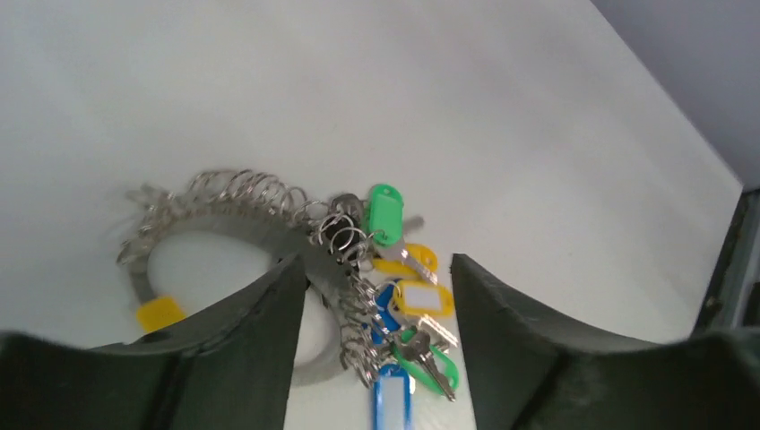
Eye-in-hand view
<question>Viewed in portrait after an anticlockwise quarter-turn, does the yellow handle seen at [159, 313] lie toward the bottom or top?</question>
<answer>bottom</answer>
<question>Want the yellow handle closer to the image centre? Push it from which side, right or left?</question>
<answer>left</answer>
